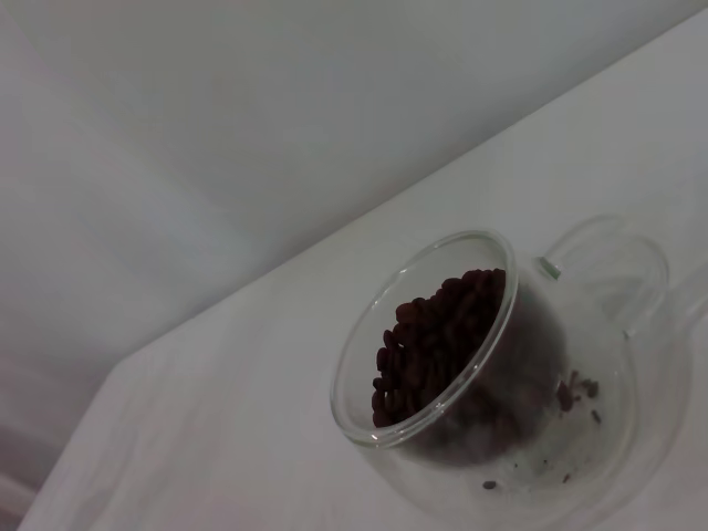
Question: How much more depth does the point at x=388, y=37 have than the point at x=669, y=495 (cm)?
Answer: 23.6 cm

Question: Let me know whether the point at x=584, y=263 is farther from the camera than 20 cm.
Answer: yep

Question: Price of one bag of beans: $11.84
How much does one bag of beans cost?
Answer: One bag of beans costs $11.84.

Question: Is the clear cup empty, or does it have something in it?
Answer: The clear cup has a pile of dark brown beans in it.

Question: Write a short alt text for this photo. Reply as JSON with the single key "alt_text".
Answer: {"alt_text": "A clear cup with a handle holding dark brown beans, on a white surface by a pale wall."}

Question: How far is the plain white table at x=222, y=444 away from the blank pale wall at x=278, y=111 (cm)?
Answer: 24.6 cm

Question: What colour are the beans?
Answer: The beans are dark brown.

